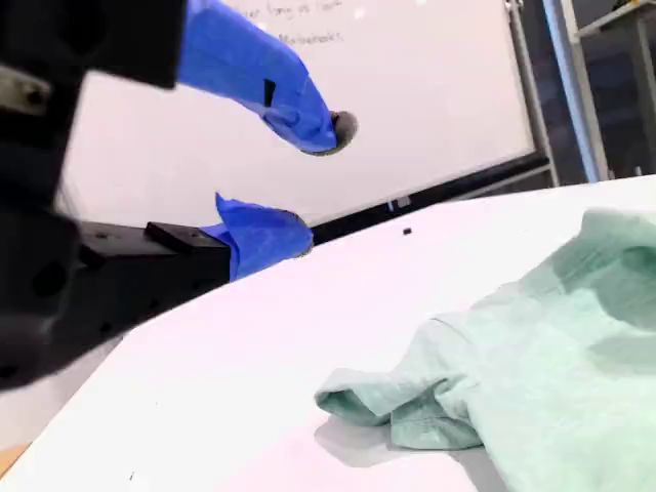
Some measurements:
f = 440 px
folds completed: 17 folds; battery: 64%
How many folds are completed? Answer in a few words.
17 folds
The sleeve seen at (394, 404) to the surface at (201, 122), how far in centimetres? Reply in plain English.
Taking depth into account, the sleeve seen at (394, 404) and the surface at (201, 122) are 74.2 cm apart.
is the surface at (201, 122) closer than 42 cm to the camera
no
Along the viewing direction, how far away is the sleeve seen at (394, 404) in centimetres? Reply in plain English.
In camera coordinates, the sleeve seen at (394, 404) has a depth of 16.5 cm.
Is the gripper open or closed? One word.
Open
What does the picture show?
A black gripper with blue-wrapped fingertips is above a white table with a crumpled pale green garment on it, and a whiteboard is behind.
